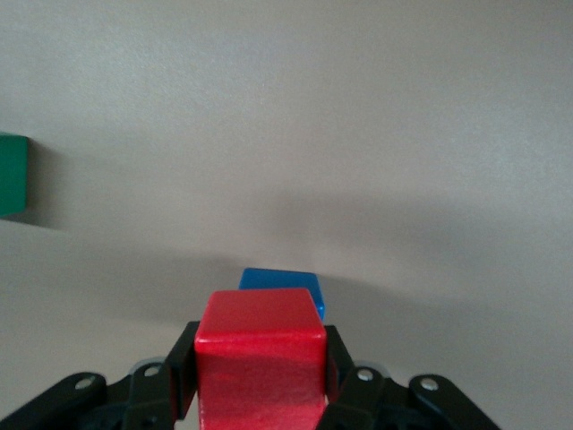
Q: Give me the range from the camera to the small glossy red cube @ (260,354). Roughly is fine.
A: about 134 mm
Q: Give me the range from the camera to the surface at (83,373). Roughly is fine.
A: about 113 mm
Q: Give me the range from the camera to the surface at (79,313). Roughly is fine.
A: about 236 mm
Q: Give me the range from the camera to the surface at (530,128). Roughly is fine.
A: about 215 mm
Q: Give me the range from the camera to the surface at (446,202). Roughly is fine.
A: about 223 mm
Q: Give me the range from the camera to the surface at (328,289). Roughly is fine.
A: about 234 mm
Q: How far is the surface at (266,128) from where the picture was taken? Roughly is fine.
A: about 214 mm
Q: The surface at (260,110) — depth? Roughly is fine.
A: about 212 mm
